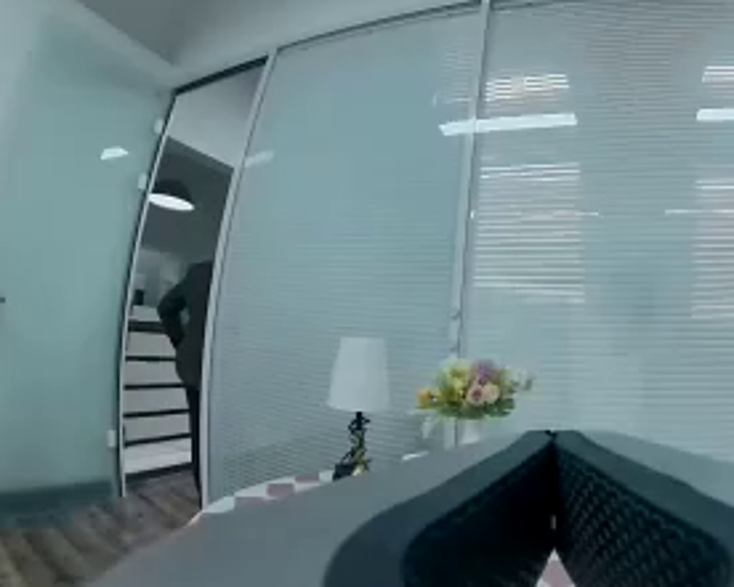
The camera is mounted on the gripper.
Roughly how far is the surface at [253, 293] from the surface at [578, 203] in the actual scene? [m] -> 1.275
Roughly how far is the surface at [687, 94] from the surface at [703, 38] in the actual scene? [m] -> 0.251
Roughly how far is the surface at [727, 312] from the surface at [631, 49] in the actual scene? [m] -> 0.922
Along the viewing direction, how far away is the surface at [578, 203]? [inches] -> 40.3
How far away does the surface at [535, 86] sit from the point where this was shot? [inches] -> 45.0
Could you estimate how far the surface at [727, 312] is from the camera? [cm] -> 75.6
